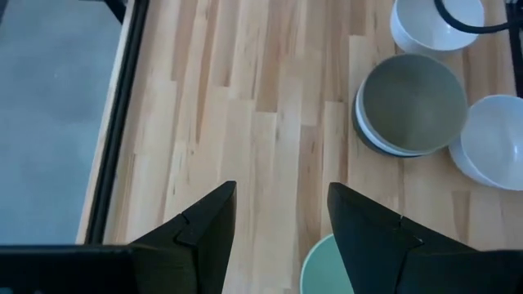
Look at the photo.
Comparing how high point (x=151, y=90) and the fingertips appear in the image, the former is higher.
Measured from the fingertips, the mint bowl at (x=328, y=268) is 33.6 centimetres away.
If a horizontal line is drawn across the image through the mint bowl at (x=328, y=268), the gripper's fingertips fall above it.
